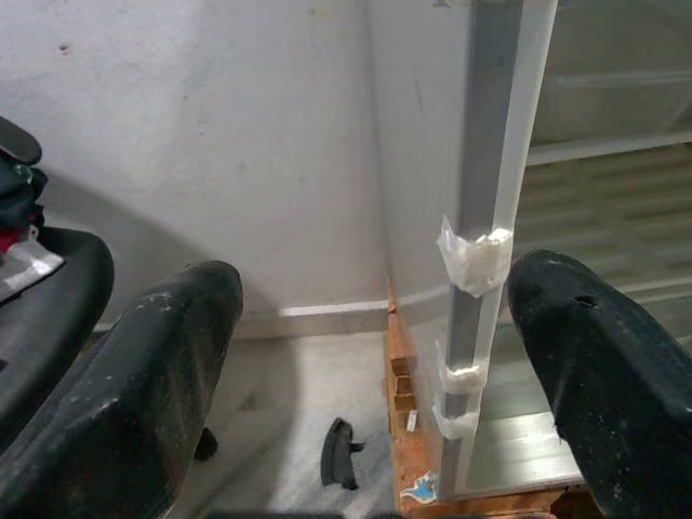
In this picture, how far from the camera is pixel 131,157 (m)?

About 0.671 m

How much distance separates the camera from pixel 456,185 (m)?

About 0.205 m

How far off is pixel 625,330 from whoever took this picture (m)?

About 0.064 m

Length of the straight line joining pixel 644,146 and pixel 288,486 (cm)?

About 73.5 cm

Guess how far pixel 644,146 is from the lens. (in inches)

About 11.7 in

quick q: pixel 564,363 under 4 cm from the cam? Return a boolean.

False

